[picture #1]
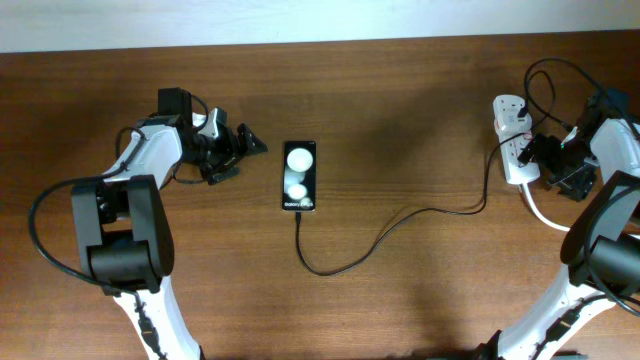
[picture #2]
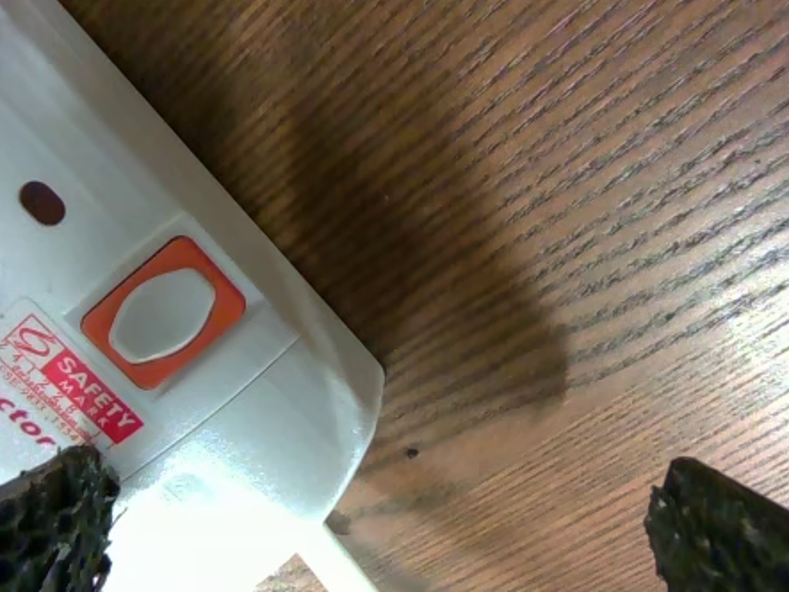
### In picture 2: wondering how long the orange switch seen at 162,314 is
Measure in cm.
I'd guess 2.3 cm.

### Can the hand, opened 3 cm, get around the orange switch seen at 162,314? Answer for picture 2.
yes

